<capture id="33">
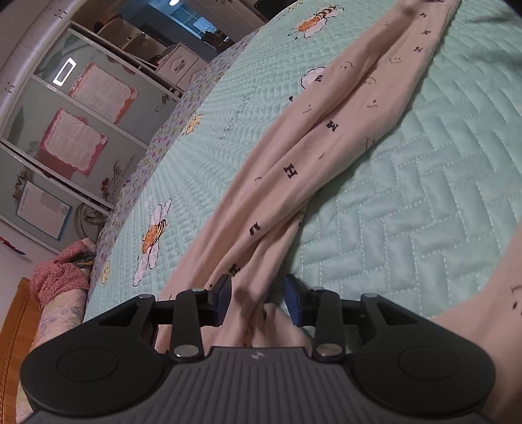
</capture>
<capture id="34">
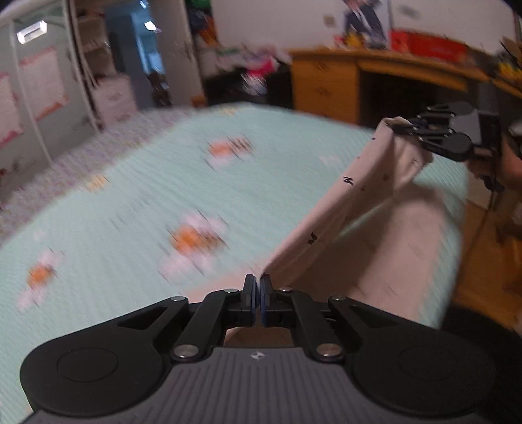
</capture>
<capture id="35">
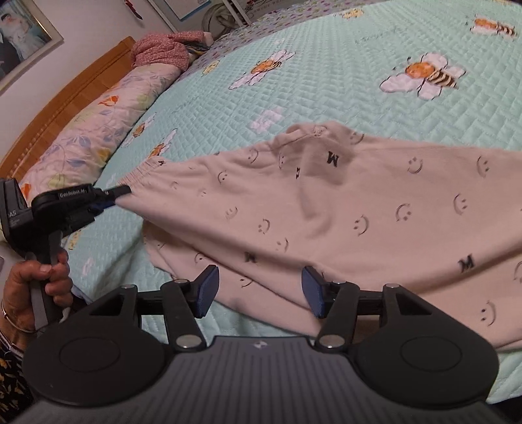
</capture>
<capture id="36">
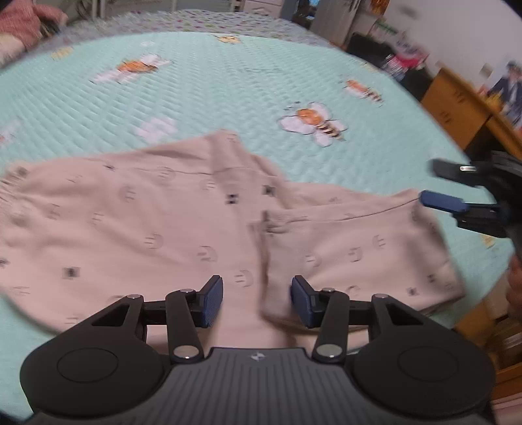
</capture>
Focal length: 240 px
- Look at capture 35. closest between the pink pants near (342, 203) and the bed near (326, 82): The pink pants
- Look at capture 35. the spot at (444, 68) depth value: 21 centimetres
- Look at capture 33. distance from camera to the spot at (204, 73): 117 centimetres
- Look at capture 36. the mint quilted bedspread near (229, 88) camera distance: 37 centimetres
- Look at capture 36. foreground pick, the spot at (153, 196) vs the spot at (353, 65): The spot at (153, 196)
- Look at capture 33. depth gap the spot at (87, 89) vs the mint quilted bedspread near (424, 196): 143 centimetres
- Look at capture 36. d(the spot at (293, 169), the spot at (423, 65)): 192 centimetres
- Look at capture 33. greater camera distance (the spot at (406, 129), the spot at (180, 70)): The spot at (180, 70)
